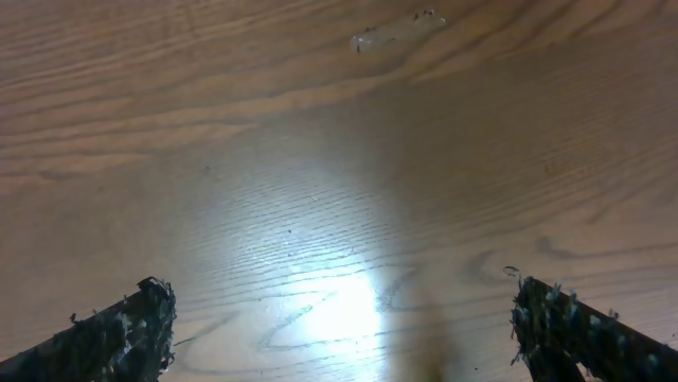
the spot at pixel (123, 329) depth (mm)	77
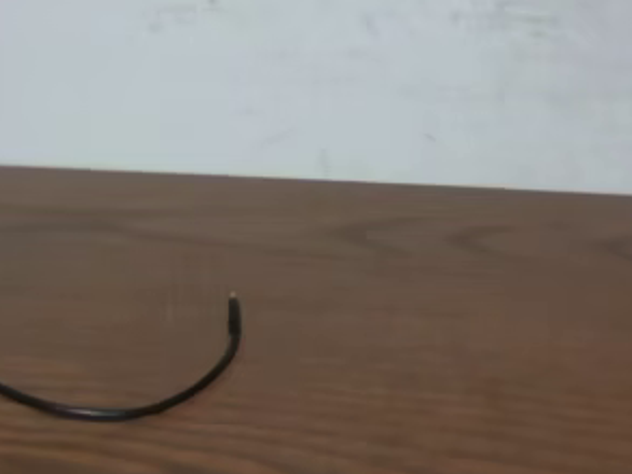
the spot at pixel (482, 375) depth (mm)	379
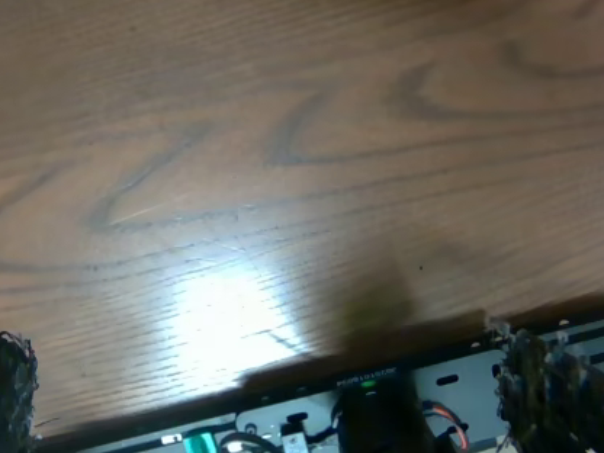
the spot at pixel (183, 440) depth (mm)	346
